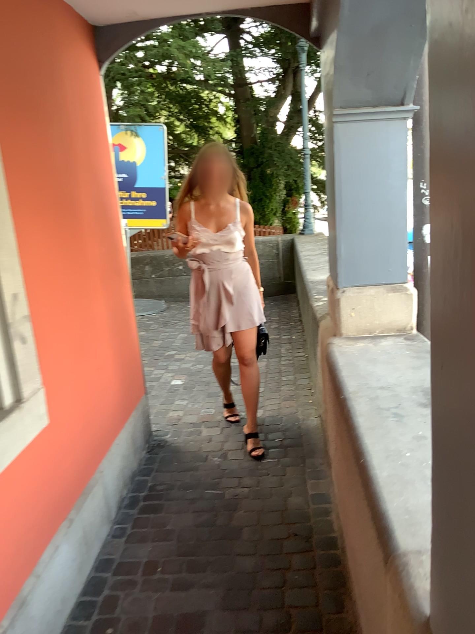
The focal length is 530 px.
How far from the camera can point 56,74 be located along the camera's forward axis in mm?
2094

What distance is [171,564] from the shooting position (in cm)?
204

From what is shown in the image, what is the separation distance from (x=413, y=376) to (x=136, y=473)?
4.95 ft

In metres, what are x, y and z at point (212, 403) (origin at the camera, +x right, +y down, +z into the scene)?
(-0.17, 0.59, 3.55)

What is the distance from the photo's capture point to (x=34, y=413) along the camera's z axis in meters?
1.76

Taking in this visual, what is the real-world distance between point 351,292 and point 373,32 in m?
1.02

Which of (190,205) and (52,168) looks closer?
(52,168)

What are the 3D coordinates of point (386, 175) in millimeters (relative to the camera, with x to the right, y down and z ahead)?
(617, -582, 2207)

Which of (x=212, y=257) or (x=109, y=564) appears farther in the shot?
(x=212, y=257)

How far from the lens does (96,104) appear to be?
2.50 m

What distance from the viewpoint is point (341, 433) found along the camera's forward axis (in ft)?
5.56

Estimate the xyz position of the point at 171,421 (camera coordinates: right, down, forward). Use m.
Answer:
(-0.43, 0.66, 3.31)

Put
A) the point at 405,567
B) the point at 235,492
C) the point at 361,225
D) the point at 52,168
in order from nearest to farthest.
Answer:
the point at 405,567 < the point at 52,168 < the point at 361,225 < the point at 235,492

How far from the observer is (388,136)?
217 centimetres

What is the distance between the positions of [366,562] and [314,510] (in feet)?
3.37

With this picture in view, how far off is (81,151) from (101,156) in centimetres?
31

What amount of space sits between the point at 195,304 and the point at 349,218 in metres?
0.98

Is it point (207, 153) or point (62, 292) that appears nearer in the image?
point (62, 292)

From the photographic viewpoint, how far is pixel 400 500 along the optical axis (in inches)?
45.5

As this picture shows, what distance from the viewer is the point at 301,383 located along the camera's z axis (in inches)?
149

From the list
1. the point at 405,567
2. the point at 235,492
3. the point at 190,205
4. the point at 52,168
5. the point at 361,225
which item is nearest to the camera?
the point at 405,567

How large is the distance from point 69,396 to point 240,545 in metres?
0.90

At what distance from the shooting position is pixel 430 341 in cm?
69
